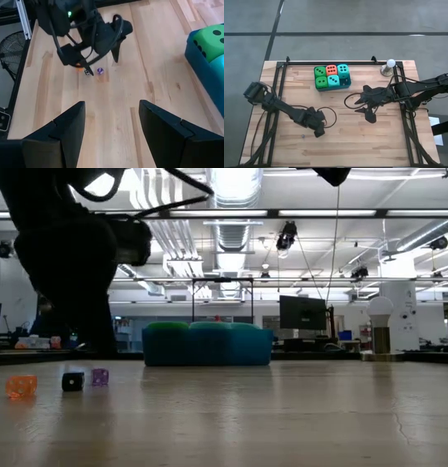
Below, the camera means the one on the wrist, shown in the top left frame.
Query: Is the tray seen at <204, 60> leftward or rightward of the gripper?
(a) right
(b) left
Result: (a) right
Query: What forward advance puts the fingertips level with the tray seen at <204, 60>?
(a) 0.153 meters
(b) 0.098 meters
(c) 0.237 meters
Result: (c) 0.237 meters
